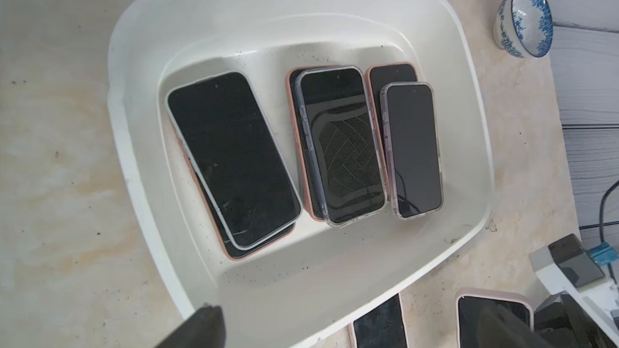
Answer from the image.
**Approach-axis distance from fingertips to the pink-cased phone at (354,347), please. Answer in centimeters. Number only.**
13.1

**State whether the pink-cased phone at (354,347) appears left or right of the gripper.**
right

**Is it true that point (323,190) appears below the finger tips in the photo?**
no

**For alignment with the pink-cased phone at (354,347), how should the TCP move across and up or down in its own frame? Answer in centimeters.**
1.5 right and 24.4 down

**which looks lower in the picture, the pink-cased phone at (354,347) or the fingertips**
the pink-cased phone at (354,347)

